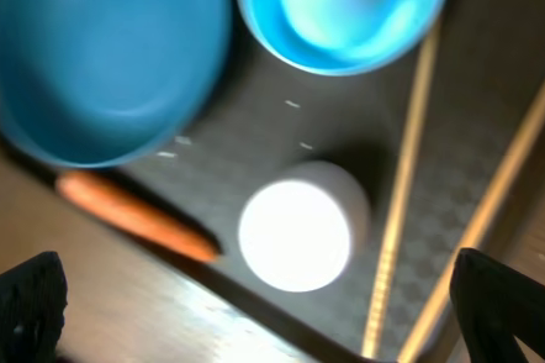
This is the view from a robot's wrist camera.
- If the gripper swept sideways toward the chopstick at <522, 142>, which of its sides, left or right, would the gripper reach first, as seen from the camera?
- Left
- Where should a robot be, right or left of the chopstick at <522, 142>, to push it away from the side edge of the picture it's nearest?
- Right
